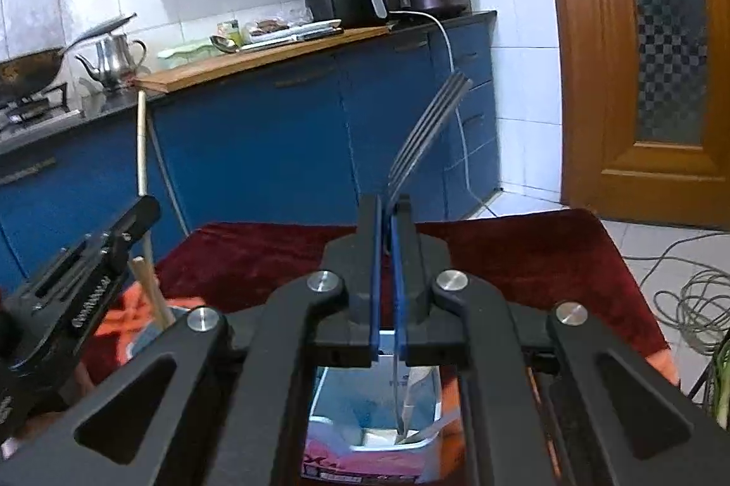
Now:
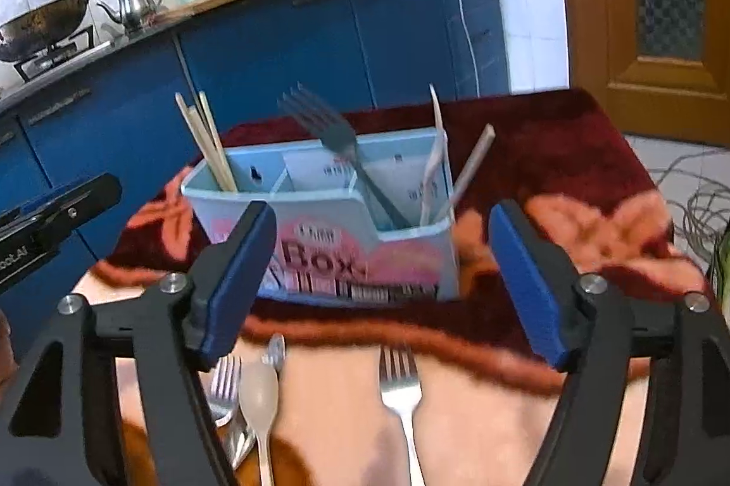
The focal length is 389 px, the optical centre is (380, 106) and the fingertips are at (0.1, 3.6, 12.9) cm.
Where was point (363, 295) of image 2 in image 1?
[333, 476]
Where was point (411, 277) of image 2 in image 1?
[388, 471]
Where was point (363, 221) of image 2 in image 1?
[333, 437]
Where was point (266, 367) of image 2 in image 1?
out of view
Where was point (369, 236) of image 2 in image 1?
[341, 446]
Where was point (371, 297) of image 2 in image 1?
[343, 478]
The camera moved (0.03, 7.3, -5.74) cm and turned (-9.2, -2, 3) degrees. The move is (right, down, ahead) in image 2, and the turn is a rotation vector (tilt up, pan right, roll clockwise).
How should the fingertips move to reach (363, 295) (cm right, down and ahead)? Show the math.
Same point in image 1: (333, 476)
Lens distortion: too large to triangulate
Depth ≈ 25.5 cm
Right of the camera ≈ -1.3 cm
Down from the camera ≈ 13.5 cm
From the fingertips = (right, down, depth) - fingertips = (-1.3, 13.5, 25.5) - (0.1, 3.6, 12.9) = (-1.4, 9.9, 12.6) cm
If I closed now, would that point be between the fingertips? no
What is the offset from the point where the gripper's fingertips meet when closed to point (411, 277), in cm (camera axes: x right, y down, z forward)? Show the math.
Same point in image 1: (388, 471)
Lens distortion: too large to triangulate
Depth ≈ 24.3 cm
Right of the camera ≈ 2.1 cm
Down from the camera ≈ 11.5 cm
From the fingertips = (right, down, depth) - fingertips = (2.1, 11.5, 24.3) - (0.1, 3.6, 12.9) = (2.0, 7.9, 11.4) cm
If I closed now, would that point be between the fingertips? no
